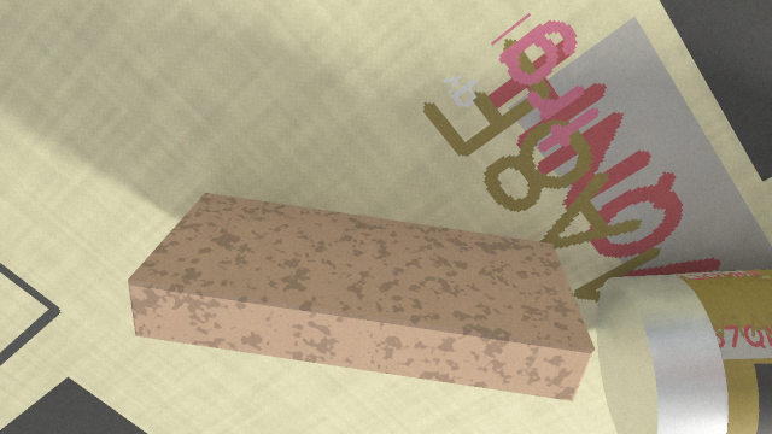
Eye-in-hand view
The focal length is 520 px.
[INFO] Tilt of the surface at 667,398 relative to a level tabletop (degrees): 26°
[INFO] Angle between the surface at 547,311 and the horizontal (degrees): 90°
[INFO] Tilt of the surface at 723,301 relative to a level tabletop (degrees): 81°
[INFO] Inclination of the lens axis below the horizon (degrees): 62°
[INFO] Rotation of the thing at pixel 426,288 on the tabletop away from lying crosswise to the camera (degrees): 7°
